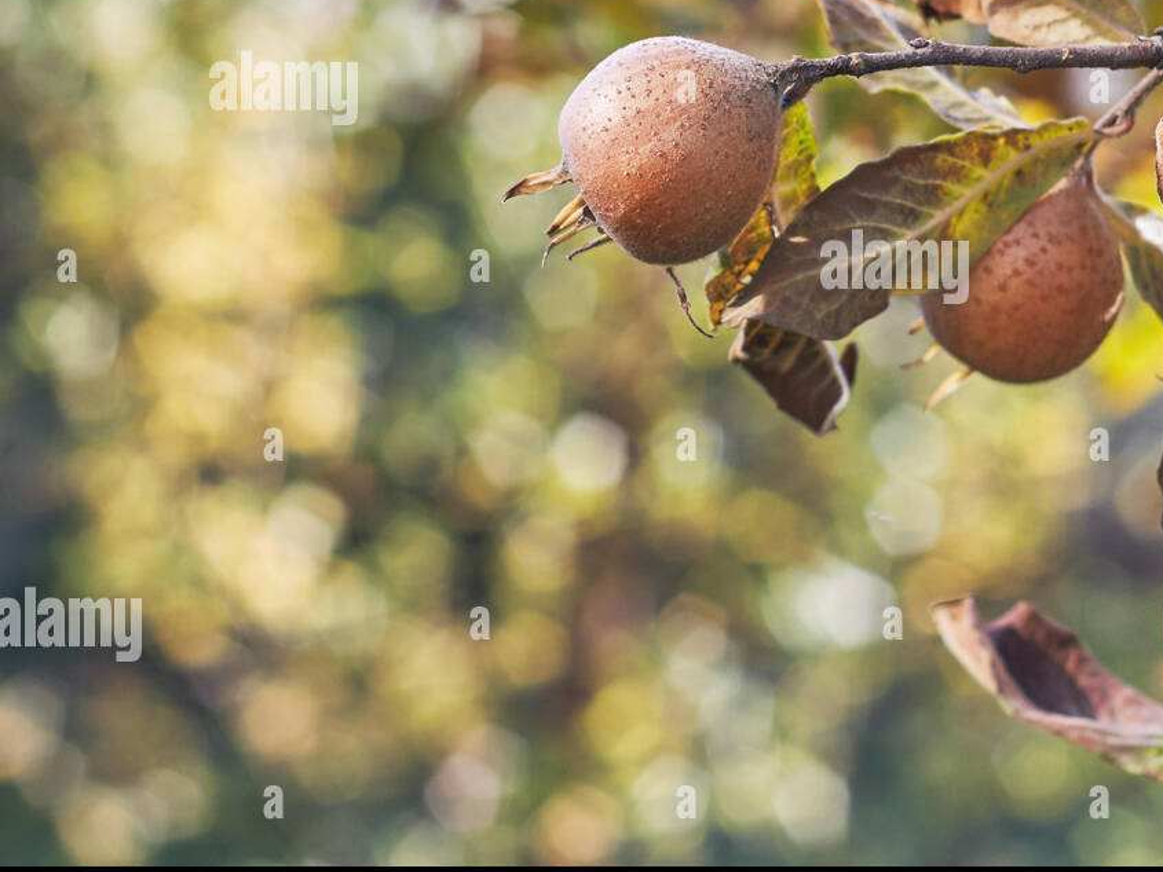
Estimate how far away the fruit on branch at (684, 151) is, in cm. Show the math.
Edges: (669, 36), (669, 266)
Real size ≈ 3.4 cm
Size in pixels = 266 − 36 = 230 px
Focal length ≈ 4800 px
Distance from the camera = focal length × real size ÷ size in pixels = 4800 × 3.4 ÷ 230 = 71.0 cm
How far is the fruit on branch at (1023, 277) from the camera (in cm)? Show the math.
Edges: (937, 345), (1102, 209)
Real size ≈ 3.4 cm
Size in pixels = √((1102 − 937)² + (345 − 209)²) = 214 px
Distance from the camera = focal length × real size ÷ size in pixels = 4800 × 3.4 ÷ 214 = 76.3 cm
